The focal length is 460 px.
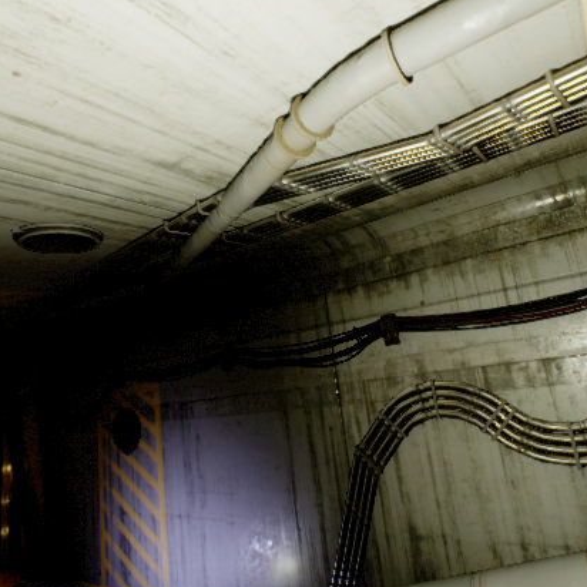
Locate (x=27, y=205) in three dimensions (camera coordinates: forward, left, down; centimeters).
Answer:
(417, 237, -80)

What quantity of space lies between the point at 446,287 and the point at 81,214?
416 centimetres

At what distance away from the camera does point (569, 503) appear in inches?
185

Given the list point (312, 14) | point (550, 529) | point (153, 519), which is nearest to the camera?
point (312, 14)

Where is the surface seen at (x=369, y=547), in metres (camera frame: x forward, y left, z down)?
(6.03, -1.00, 3.23)

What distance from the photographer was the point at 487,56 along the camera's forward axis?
272 cm

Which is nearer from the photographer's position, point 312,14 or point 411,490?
point 312,14

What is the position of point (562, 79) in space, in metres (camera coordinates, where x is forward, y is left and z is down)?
(2.83, -1.78, -1.42)

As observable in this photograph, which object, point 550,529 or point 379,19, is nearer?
point 379,19

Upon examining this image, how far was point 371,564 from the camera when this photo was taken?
19.7 feet

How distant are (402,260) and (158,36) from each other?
4322 mm

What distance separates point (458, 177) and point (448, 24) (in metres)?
2.71

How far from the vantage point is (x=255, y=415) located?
289 inches

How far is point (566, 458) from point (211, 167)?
4.53 metres

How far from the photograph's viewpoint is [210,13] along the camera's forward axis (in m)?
2.19

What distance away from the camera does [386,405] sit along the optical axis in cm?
590

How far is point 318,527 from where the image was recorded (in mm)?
6517

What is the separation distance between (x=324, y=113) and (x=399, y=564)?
549 cm

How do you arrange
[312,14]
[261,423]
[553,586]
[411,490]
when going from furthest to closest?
[261,423] → [411,490] → [553,586] → [312,14]

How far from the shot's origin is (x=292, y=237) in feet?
20.0

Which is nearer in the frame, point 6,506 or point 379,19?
point 379,19

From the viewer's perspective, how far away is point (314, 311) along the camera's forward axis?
6769 millimetres

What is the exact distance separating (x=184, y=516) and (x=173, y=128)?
707 cm
